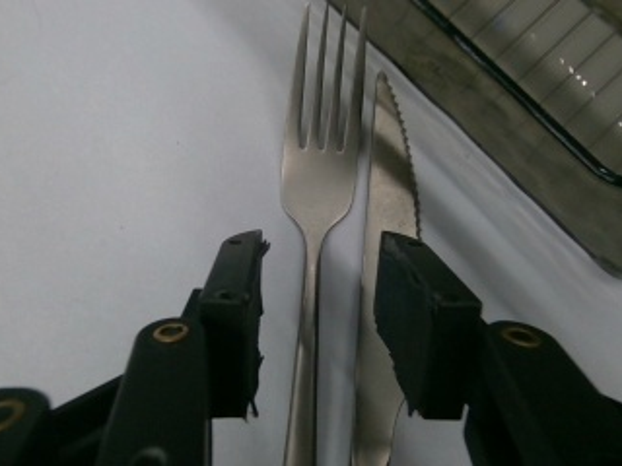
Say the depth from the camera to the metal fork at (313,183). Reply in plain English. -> 13.3 centimetres from the camera.
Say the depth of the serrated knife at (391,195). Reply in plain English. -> 13.4 centimetres from the camera.
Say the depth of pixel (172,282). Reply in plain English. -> 12.7 centimetres from the camera.
